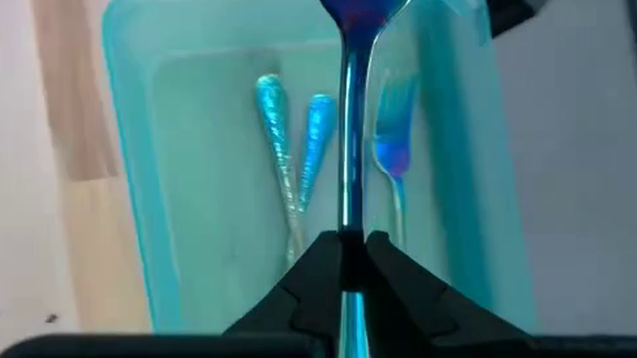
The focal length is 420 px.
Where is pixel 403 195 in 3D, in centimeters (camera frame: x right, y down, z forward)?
(5.6, 1.1, 28.3)

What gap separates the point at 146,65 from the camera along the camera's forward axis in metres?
0.243

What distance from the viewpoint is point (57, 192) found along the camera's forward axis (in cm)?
22.9

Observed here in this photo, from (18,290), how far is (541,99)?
4.491ft

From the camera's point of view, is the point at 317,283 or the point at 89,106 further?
the point at 89,106

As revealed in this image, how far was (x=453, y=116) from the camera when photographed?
10.01 inches

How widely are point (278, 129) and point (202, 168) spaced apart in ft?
0.169

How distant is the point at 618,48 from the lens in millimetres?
1365

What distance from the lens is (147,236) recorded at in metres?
0.240

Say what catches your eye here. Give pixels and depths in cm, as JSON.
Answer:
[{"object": "bright blue fork", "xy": [353, 99], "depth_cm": 10.3}]

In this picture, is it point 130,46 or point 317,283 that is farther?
point 130,46

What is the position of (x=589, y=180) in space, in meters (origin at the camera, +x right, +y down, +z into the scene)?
(0.831, 0.004, 1.309)

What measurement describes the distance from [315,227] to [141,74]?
13.8 cm

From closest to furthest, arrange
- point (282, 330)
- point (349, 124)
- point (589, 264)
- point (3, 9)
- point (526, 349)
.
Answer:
point (526, 349) < point (282, 330) < point (349, 124) < point (3, 9) < point (589, 264)

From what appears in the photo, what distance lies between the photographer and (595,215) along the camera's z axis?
131.1 cm

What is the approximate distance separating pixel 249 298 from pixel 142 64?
0.152 metres

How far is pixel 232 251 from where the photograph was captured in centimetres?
25.2

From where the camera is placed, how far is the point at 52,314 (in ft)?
0.743
